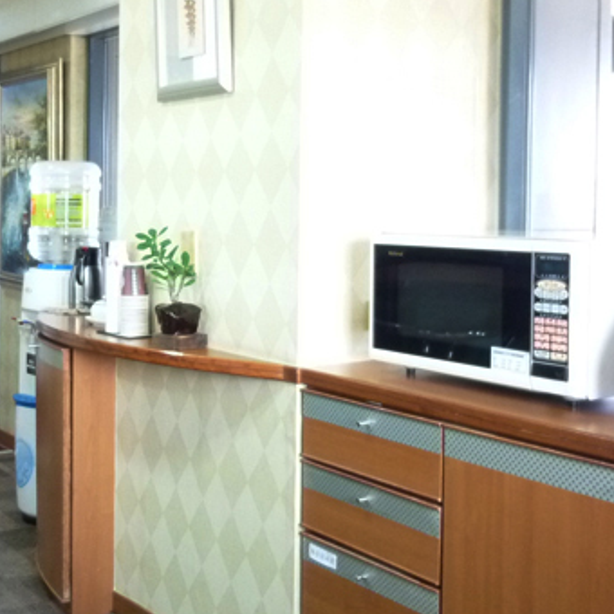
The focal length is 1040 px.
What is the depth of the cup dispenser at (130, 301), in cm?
299.4
